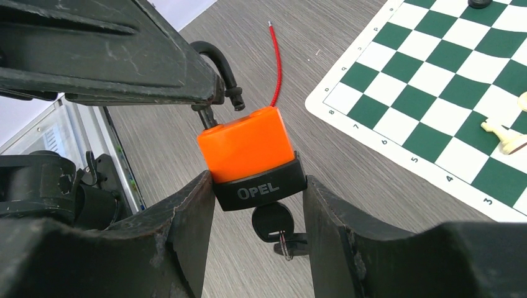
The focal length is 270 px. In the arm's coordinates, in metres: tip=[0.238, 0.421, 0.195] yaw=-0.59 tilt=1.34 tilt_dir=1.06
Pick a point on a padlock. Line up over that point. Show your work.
Padlock: pixel (251, 158)
Where the gripper would land: (259, 180)
Offset right in the picture: about 0.005 m, after correcting for the viewing angle (in raw pixels, the point is left of the landing spot)
Offset up in the picture: about 0.002 m
Picture right, in the arm's axes = (cos(yaw), sin(yaw)) = (cos(-0.59), sin(-0.59)) = (0.831, -0.556)
Picture up, in the arm's axes = (-sin(yaw), cos(yaw)) = (0.556, 0.831)
Move = offset right * picture right + offset up * picture up = 0.005 * (0.831, -0.556) + 0.002 * (0.556, 0.831) = (0.005, -0.001) m
Goal = tip + move = (0.238, 0.421) + (0.005, -0.001) = (0.243, 0.420) m
Length of the move = sqrt(0.005^2 + (-0.001)^2) = 0.005 m
Lined up before the move (within 0.02 m)? 0.005 < 0.02, so yes
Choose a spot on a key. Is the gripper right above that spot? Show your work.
Key: pixel (273, 221)
Where the gripper would land: (259, 180)
Offset right in the picture: about 0.007 m
Offset up in the picture: about -0.023 m
Picture right, in the arm's axes = (cos(yaw), sin(yaw)) = (cos(-0.59), sin(-0.59)) = (0.831, -0.556)
Picture up, in the arm's axes = (-sin(yaw), cos(yaw)) = (0.556, 0.831)
Move = offset right * picture right + offset up * picture up = 0.007 * (0.831, -0.556) + (-0.023) * (0.556, 0.831) = (-0.007, -0.023) m
Goal = tip + move = (0.238, 0.421) + (-0.007, -0.023) = (0.231, 0.398) m
Length of the move = sqrt((-0.007)^2 + (-0.023)^2) = 0.024 m
Lined up (within 0.02 m)? 0.024 >= 0.02, so no
